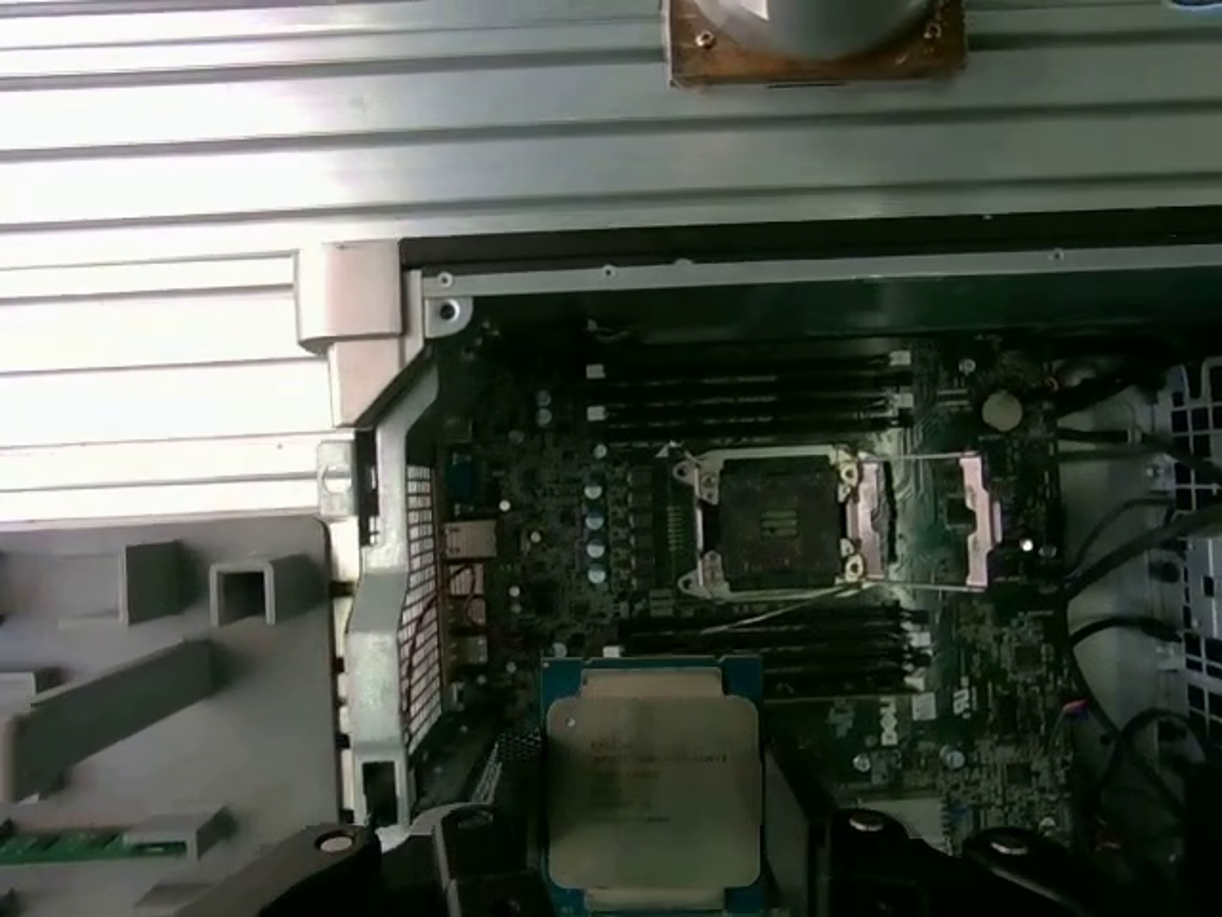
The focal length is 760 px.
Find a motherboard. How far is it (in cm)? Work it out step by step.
Location: (833, 511)
Endpoints: (447, 584), (1054, 595)
Size in the image = sqrt((1054 - 447)^2 + (595 - 584)^2) = 607 px
True size: about 29.9 cm
Distance from the camera = focal length * true size / size in the image = 760 * 29.9 / 607 = 37.4 cm
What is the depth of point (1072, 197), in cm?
40.4
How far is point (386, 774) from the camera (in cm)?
22.7
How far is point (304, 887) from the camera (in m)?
0.094
